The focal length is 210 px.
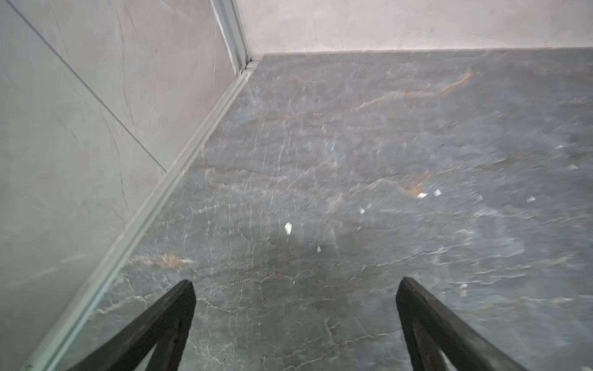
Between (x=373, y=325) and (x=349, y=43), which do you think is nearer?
(x=373, y=325)

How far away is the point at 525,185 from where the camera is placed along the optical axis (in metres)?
0.187

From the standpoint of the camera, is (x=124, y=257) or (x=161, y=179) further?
(x=161, y=179)

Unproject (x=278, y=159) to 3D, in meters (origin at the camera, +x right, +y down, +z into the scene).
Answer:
(-0.021, -0.018, 0.247)

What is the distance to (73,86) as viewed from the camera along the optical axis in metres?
0.212

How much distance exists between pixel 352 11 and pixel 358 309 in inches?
16.32

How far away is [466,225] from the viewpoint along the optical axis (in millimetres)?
175

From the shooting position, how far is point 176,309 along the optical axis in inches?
3.41

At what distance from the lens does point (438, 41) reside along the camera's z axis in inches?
13.68

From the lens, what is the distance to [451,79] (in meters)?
0.287

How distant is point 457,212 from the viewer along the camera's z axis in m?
0.182

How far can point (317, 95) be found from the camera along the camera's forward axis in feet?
1.018

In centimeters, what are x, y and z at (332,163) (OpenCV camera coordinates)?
(4.1, -1.3, 23.3)

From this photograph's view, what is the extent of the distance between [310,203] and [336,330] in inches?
3.88

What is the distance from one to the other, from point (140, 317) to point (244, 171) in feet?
0.584

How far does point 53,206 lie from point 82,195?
2.4cm

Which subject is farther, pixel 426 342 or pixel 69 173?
pixel 69 173
